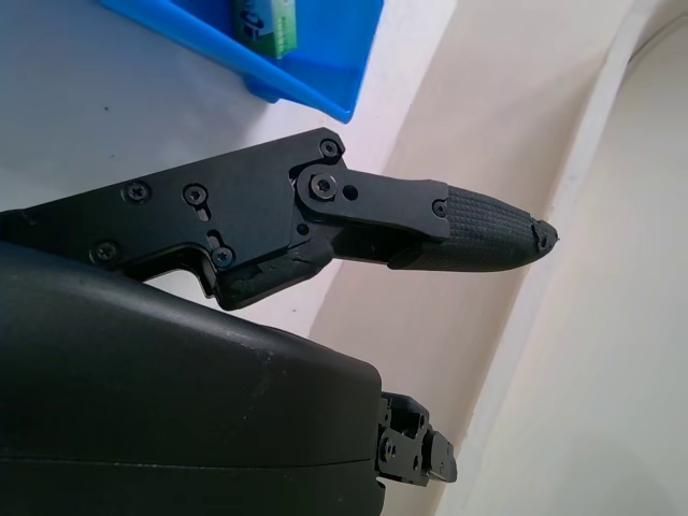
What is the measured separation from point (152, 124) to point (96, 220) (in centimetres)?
19.3

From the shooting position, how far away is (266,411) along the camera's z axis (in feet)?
0.223

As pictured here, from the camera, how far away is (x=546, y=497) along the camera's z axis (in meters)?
0.559

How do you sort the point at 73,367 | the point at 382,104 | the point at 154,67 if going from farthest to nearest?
the point at 382,104
the point at 154,67
the point at 73,367

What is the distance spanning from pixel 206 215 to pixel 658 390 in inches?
26.11

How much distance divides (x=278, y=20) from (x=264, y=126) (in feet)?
0.299

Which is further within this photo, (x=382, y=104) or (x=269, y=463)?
(x=382, y=104)

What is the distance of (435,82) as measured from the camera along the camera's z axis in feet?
1.995

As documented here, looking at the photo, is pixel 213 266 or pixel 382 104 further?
pixel 382 104

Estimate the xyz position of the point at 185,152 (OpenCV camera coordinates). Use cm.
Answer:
(-10.4, -6.6, 26.0)

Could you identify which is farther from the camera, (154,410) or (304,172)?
(304,172)

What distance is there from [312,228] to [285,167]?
0.013m

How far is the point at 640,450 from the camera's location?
540 mm

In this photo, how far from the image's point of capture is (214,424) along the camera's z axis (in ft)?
0.204

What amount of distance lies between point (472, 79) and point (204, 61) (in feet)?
1.490

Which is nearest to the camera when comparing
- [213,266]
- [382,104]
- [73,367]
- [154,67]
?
[73,367]

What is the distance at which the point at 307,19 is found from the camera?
292 millimetres

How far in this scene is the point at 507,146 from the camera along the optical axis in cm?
57.8

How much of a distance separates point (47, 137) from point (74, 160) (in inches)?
0.63

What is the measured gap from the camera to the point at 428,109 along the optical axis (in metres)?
0.606

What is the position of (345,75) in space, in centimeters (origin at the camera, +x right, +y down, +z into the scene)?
(-0.5, -12.6, 29.0)

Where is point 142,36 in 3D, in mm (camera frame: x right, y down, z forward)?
(-107, -114, 213)

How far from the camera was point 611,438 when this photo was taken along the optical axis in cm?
55.3
